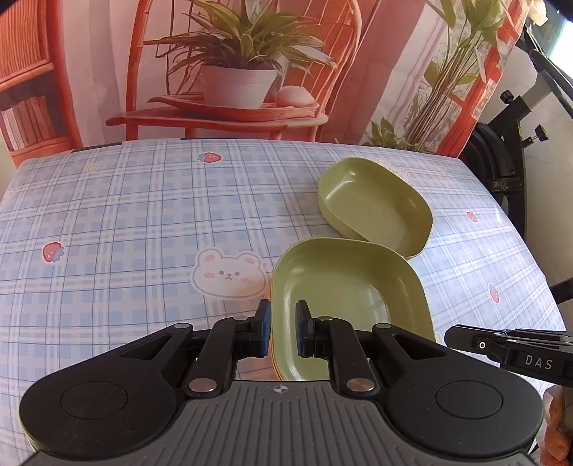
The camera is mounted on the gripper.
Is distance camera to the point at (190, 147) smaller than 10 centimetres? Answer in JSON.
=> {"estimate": false}
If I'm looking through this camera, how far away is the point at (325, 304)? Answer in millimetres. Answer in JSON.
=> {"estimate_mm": 221}
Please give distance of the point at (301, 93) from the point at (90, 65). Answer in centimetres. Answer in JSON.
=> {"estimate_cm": 41.1}
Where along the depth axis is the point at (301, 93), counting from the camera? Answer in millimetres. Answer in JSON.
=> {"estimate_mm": 482}
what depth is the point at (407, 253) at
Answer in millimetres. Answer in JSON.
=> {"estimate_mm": 283}
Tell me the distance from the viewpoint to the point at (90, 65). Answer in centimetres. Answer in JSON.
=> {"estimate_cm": 29.0}
